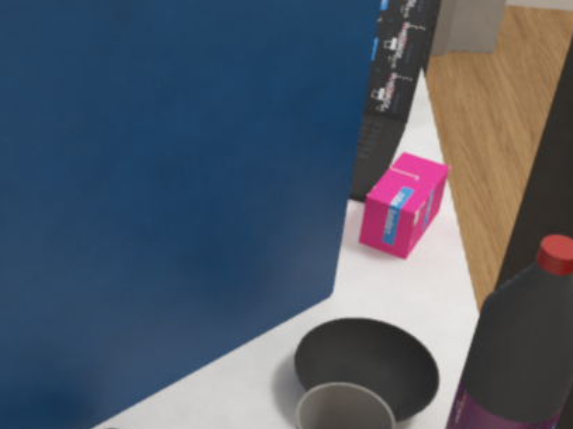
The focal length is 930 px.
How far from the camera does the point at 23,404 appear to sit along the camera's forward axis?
84.8 cm

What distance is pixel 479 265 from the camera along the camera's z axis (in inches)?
99.66

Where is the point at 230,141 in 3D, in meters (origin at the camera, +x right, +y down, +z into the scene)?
(-0.053, -0.068, 0.865)

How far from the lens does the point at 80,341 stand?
0.860 m

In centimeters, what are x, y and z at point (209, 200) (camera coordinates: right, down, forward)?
(-7.4, -1.4, 88.7)

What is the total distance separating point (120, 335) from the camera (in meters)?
0.897

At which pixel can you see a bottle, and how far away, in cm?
[511, 390], 78.7 cm

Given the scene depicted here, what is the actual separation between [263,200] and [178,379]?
0.736 ft

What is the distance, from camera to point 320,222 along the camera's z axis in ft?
3.419

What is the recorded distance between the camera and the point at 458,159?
2.936 m

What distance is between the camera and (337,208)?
41.38 inches

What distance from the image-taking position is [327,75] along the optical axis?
0.916 m
